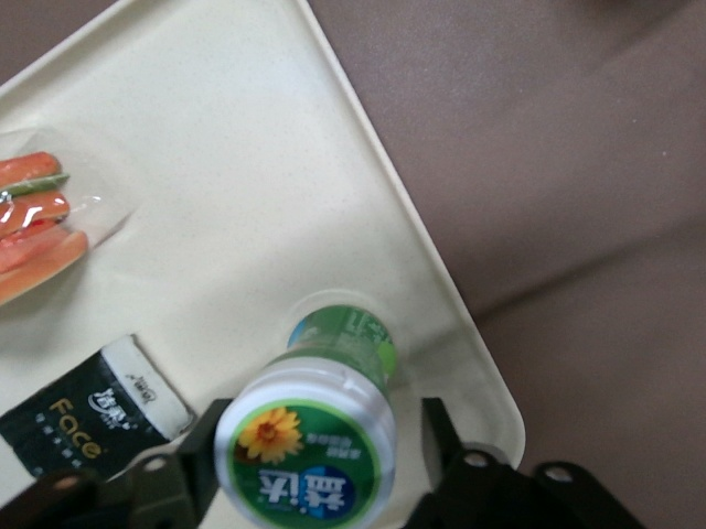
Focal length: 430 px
up/down in my cam frame to face the wrapped sandwich at 33,226 Answer: Up.
To center the gripper on the wrapped sandwich at 33,226, go left or right? Answer: Left.
State the distance between the gripper fingertips and the black packet at 94,413. (in m) No need to be exact. Answer: 0.12m.
Along the viewing direction, how far away is the cream tray at 222,165 in m? No need to be exact. Answer: 0.19m.
Which way is the cream tray at 222,165 from the gripper, left or right? Answer: Left.
Tell me the along-axis distance from the gripper's tips to the wrapped sandwich at 33,226. (in m) No need to be exact. Answer: 0.04m.
From the wrist camera view, how far is the green gum at 314,423 from the fingertips in m? No need to be exact. Answer: 0.04m.
